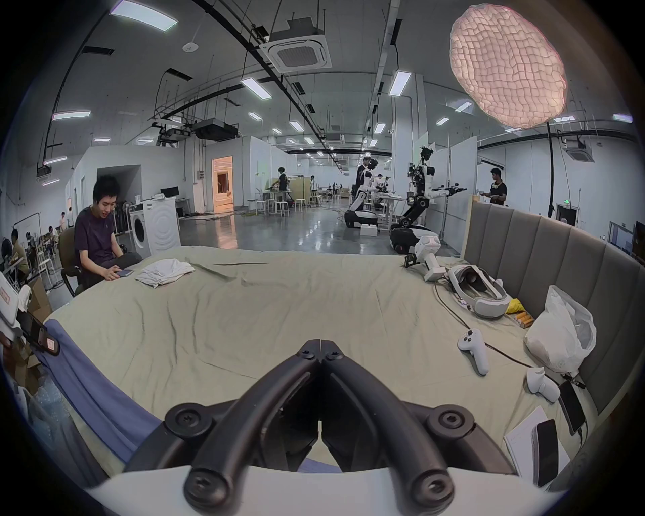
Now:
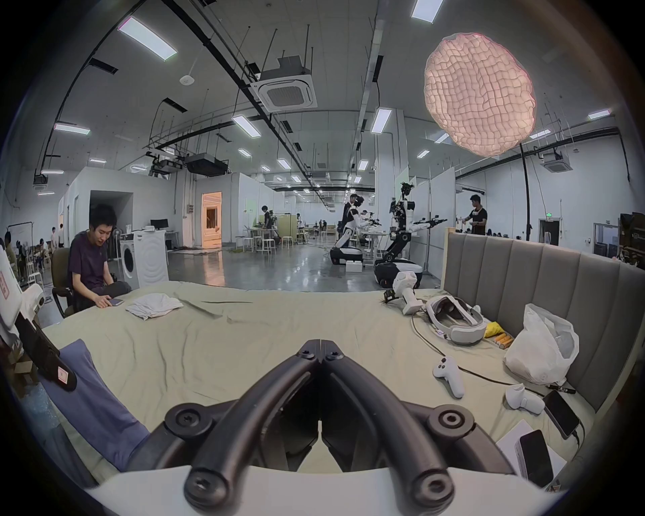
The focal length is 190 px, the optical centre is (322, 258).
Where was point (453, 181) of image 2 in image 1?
[474, 151]
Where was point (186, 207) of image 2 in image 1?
[196, 174]
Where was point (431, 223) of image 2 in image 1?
[451, 191]
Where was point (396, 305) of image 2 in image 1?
[418, 271]
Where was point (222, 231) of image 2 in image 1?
[234, 195]
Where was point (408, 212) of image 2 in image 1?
[427, 177]
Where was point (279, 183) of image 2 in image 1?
[291, 145]
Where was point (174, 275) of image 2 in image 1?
[186, 241]
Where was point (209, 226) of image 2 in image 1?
[220, 191]
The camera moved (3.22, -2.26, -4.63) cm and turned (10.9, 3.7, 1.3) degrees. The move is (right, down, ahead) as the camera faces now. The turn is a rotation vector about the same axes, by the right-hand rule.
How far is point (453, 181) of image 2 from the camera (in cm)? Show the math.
Match in image 1: (474, 151)
Lens distortion: too large to triangulate
Depth ≈ 212.0 cm
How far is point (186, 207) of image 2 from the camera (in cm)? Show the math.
Match in image 1: (196, 174)
Lens distortion: too large to triangulate
Depth ≈ 609.2 cm
